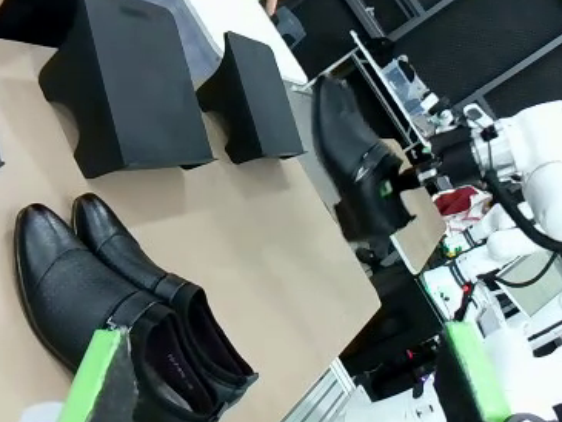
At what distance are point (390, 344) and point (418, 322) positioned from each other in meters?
0.154

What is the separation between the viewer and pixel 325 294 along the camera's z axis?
1028mm

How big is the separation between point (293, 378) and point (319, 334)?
0.499 ft

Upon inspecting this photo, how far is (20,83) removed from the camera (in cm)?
63.0

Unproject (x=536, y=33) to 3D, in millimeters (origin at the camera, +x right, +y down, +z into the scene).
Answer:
(1982, -1363, 3865)

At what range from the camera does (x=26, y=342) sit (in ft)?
1.512

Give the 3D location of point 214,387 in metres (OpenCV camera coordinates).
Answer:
(-0.062, 0.165, 0.503)

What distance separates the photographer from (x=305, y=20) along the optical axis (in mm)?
4755

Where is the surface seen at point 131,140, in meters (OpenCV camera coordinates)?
(-0.178, -0.082, 0.646)

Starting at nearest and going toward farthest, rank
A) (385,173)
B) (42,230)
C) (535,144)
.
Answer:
1. (42,230)
2. (535,144)
3. (385,173)

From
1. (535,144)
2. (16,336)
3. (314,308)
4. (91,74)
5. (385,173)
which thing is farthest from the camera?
(314,308)

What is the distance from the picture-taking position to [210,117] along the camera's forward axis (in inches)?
40.20

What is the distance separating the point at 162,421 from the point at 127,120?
0.358 meters

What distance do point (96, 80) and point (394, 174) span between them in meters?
0.469

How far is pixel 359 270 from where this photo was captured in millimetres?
1236

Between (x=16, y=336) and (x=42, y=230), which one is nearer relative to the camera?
(x=16, y=336)

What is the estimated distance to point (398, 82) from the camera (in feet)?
13.953

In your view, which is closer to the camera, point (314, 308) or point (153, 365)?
point (153, 365)

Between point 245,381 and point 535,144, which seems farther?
point 535,144

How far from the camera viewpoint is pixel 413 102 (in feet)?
13.807

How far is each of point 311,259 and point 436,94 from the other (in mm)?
3632

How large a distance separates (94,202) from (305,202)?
0.660 m

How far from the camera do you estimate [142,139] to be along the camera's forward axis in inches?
26.17
